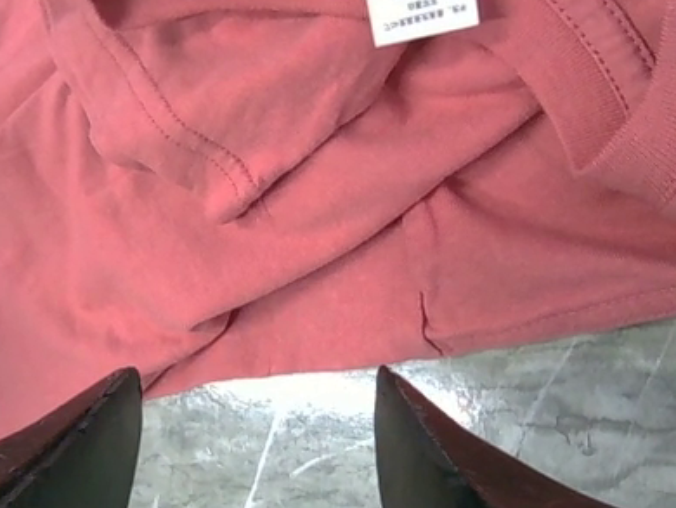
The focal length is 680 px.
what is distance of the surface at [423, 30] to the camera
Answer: 6.8 in
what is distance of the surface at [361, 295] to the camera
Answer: 8.4 in
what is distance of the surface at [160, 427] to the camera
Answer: 10.2 in
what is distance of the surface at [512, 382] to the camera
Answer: 8.1 in
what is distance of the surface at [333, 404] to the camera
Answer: 9.1 in
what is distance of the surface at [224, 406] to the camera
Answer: 9.8 in
